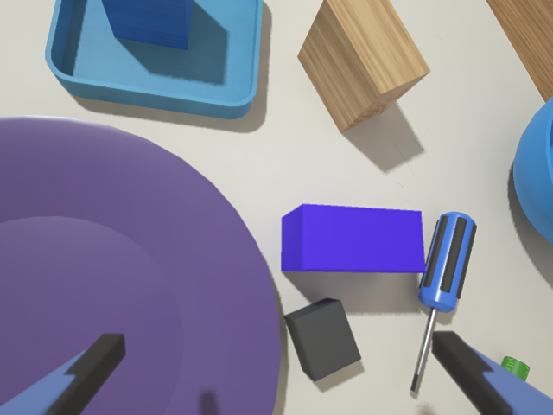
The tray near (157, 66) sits 20.6 cm from the camera.
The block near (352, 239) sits 16.7 cm from the camera.
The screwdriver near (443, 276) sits 20.4 cm from the camera.
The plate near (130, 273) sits 18.0 cm from the camera.
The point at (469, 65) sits 26.9 cm from the camera.
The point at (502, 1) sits 29.3 cm from the camera.
